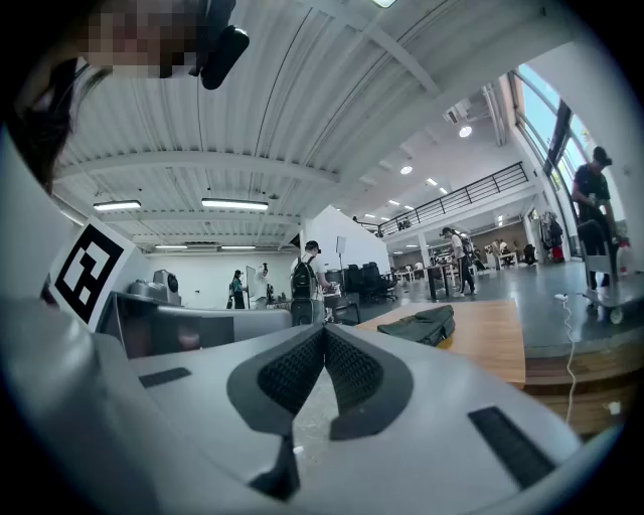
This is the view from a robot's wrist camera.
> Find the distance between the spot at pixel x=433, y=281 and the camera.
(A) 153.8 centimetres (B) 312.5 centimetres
B
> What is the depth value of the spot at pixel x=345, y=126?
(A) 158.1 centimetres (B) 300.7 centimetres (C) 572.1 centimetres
A
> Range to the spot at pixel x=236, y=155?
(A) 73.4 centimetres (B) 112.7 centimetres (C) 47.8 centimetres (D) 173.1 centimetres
D
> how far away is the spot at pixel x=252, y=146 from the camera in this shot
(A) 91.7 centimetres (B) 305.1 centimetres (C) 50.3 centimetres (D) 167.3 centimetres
D
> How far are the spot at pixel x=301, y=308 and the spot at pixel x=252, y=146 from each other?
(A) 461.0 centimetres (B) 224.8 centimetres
B
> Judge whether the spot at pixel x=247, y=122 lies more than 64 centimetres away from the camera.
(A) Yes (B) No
A
